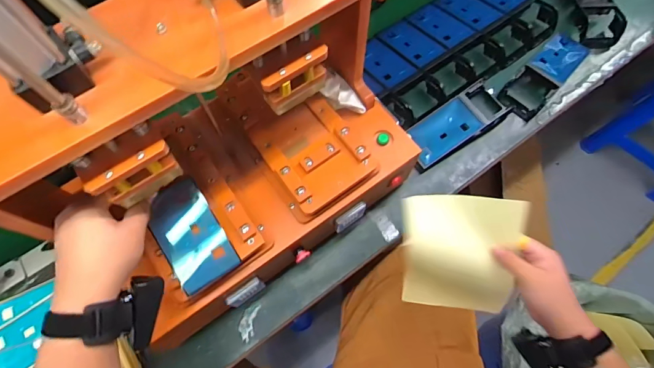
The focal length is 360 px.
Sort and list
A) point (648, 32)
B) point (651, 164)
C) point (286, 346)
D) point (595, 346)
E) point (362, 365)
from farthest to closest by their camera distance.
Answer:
1. point (651, 164)
2. point (286, 346)
3. point (648, 32)
4. point (362, 365)
5. point (595, 346)

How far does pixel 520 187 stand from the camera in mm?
1108

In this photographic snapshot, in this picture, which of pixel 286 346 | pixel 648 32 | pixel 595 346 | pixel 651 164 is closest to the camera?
pixel 595 346

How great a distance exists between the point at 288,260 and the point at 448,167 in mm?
333

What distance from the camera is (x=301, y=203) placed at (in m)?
0.456

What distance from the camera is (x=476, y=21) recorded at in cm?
72.7

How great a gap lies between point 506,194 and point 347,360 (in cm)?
78.5

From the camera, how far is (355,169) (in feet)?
1.544

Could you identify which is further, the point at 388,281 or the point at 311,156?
the point at 388,281

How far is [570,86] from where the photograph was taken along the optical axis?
0.720 m

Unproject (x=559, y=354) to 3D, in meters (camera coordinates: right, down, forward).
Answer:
(0.296, 0.217, 0.460)

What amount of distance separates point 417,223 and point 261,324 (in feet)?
0.917

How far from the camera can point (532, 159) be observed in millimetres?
1126

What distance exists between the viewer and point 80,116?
0.268m

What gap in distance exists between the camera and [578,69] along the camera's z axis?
72.3 centimetres

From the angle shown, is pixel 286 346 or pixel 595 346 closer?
pixel 595 346

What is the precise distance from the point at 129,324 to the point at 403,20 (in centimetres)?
71.7

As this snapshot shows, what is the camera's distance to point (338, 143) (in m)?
0.483

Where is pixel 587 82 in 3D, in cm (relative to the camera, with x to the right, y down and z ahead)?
(52.6, -20.4, 72.8)

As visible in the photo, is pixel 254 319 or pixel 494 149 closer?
pixel 254 319

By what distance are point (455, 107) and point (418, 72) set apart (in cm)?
9.5

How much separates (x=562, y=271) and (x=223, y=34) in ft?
1.566

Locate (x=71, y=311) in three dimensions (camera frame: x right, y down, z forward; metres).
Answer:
(-0.221, 0.110, 0.313)
